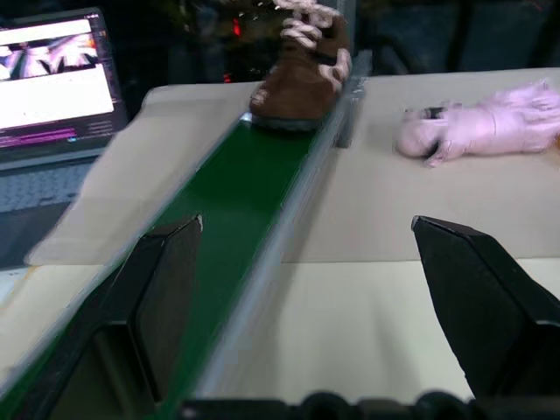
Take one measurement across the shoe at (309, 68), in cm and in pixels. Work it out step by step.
Physical size ≈ 7.0 cm
Opposite edges: (278, 61), (347, 78)
Size in the image = √((347 - 278)² + (78 - 61)²) = 71 px
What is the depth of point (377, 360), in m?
0.213
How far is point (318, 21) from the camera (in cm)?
33.5
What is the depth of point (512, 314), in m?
0.064
